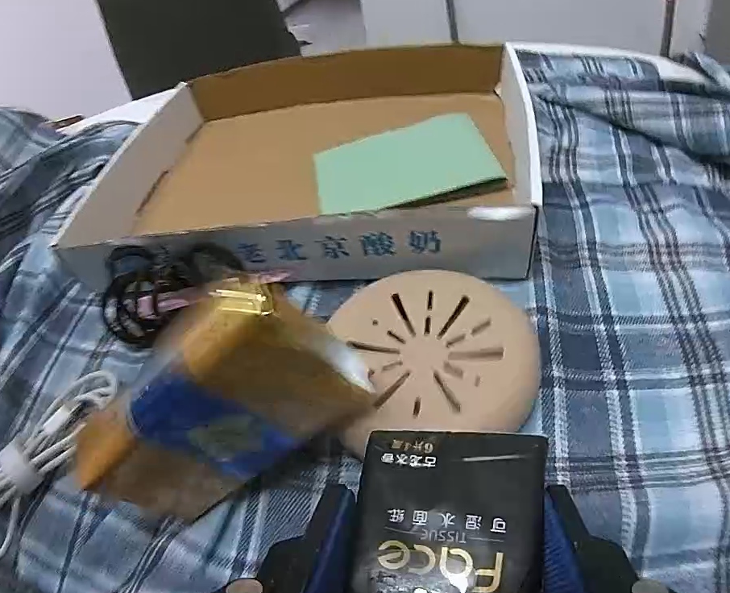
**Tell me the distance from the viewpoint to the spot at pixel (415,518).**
10.5 centimetres

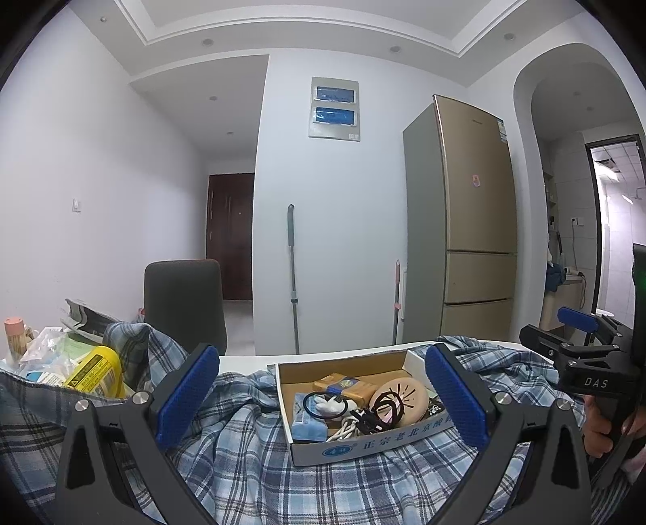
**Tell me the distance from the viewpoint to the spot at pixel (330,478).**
18.8 centimetres

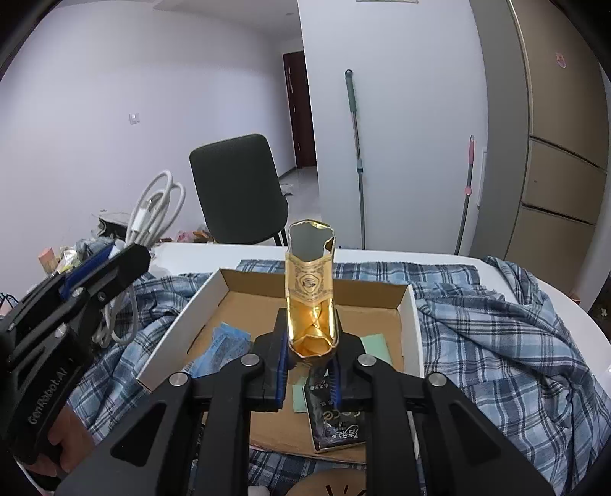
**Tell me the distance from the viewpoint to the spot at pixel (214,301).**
28.5 centimetres

